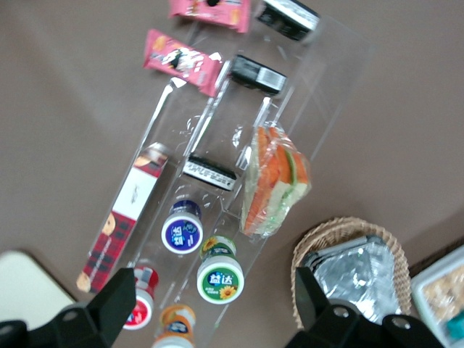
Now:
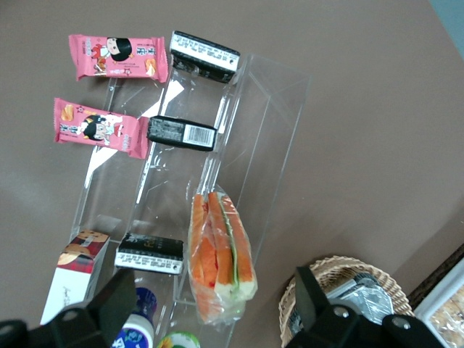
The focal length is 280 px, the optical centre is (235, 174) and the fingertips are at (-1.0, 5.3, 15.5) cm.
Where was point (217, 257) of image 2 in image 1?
[279, 167]
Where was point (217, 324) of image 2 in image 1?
[254, 235]
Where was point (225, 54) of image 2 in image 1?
[305, 13]
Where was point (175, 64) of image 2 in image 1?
[260, 16]
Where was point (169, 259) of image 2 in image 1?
[225, 176]
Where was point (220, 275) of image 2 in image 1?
[281, 177]
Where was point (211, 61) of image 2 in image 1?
[293, 17]
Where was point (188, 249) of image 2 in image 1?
[251, 162]
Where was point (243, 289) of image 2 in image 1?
[298, 189]
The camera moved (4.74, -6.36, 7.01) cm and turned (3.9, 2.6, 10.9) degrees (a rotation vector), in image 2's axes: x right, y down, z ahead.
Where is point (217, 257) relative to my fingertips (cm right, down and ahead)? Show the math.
In image 1: (279, 167)
Lens distortion: small
Corrected for the turn = (279, 167) rotated by (-3.9, -2.6, -10.9) degrees = (266, 179)
Disparity in y = 179 - 257 = -78 px
Pixels from centre = 179 - 174 = 5 px
Depth = (focal length * move down - pixels from centre * move ahead) / disparity = (280 * (-6.36) - 5 * 7.01) / (-78) = (-1780.8 - 35.05) / (-78) = -1815.85 / (-78) = 23.3 cm
Right of the camera = (x - centre x) * depth / focal length = (217 - 235) * 23.3 / 280 = -1.5 cm
Down from the camera = (y - centre y) * depth / focal length = (257 - 174) * 23.3 / 280 = 6.9 cm
From the fingertips = (right, down, depth) - fingertips = (-1.5, 6.9, 23.3) - (-1.0, 5.3, 15.5) = (-0.5, 1.6, 7.8) cm
Would closing now pinch that exact spot? no
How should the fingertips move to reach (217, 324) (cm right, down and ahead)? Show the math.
In image 1: (254, 235)
Lens distortion: small
Corrected for the turn = (254, 235) rotated by (-3.9, -2.6, -10.9) degrees = (255, 251)
Disparity in y = 251 - 324 = -73 px
Pixels from centre = 251 - 174 = 77 px
Depth = (focal length * move down - pixels from centre * move ahead) / disparity = (280 * (-6.36) - 77 * 7.01) / (-73) = (-1780.8 - 539.77) / (-73) = -2320.57 / (-73) = 31.8 cm
Right of the camera ≈ -2.0 cm
Down from the camera ≈ 17.2 cm
From the fingertips = (right, down, depth) - fingertips = (-2.0, 17.2, 31.8) - (-1.0, 5.3, 15.5) = (-1.0, 11.9, 16.3) cm
Would closing now pinch that exact spot? no
